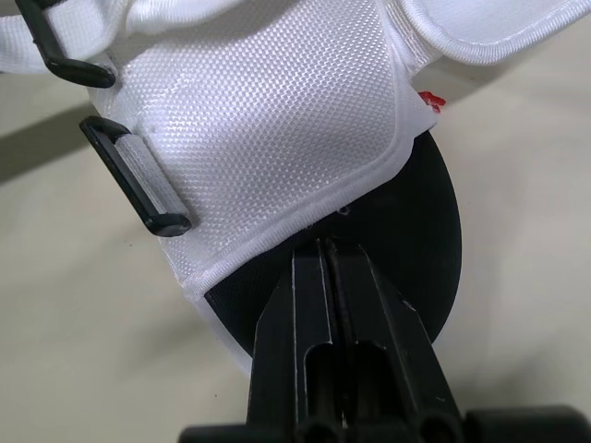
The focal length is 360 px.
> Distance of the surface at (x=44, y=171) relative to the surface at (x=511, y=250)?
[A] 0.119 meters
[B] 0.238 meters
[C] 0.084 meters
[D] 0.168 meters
D
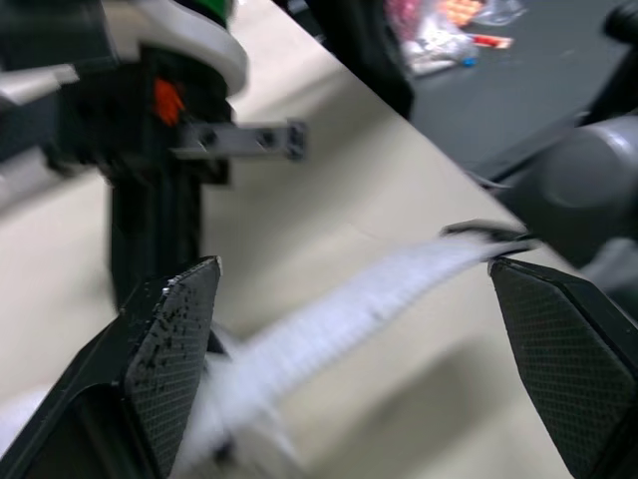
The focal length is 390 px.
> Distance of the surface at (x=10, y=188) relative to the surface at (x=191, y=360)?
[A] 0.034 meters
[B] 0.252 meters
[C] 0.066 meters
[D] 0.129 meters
B
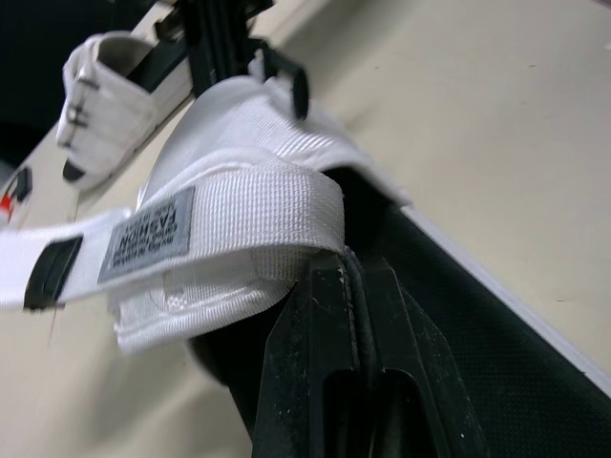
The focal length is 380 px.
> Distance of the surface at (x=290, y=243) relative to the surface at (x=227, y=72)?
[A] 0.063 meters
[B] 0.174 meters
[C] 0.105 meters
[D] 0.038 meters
C
